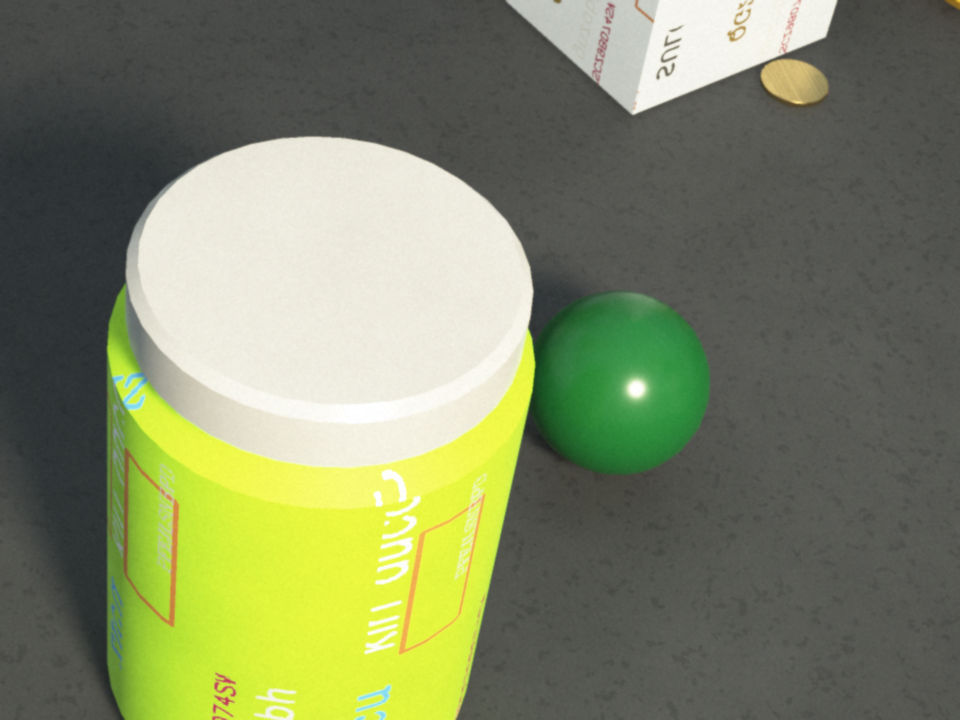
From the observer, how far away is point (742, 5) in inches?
22.71

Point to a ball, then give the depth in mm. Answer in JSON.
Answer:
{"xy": [618, 382], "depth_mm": 455}

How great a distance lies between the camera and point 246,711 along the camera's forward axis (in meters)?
0.382

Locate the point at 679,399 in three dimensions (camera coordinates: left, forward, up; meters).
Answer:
(-0.045, 0.459, -0.009)

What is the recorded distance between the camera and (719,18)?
22.59 inches

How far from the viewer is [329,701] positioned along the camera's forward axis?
38.0cm

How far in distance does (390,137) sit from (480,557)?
0.682 ft

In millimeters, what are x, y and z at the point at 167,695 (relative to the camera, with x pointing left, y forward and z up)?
(60, 391, -64)

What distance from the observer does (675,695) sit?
444 mm

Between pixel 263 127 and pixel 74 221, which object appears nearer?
pixel 74 221

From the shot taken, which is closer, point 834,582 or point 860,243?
point 834,582

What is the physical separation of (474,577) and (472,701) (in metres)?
0.064

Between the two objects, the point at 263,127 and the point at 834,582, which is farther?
the point at 263,127

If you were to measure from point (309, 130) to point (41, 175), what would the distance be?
0.241 feet

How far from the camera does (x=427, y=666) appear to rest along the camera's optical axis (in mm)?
387

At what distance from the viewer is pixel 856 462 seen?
1.635 ft

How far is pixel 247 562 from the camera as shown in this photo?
1.151 feet

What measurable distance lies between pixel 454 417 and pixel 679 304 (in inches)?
7.86

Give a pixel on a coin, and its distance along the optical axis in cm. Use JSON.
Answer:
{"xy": [794, 83], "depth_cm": 59.6}
